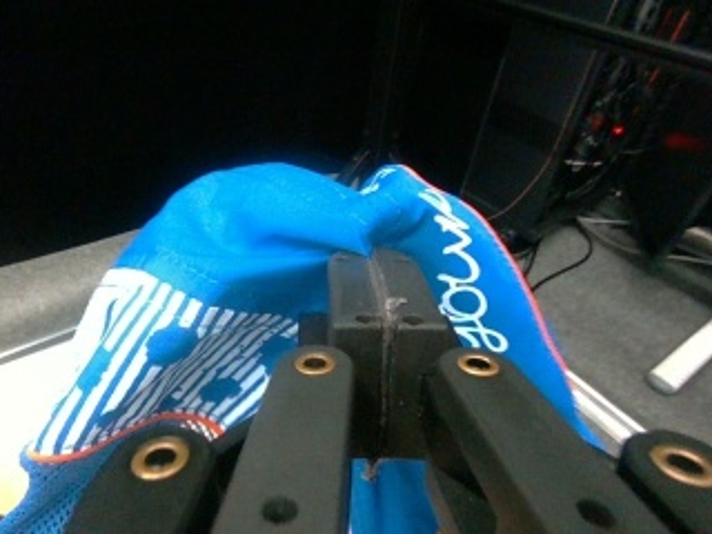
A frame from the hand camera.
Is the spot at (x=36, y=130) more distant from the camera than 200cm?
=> no
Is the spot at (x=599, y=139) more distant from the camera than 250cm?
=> no
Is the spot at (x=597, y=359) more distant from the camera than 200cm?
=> no
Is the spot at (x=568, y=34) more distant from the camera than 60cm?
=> yes
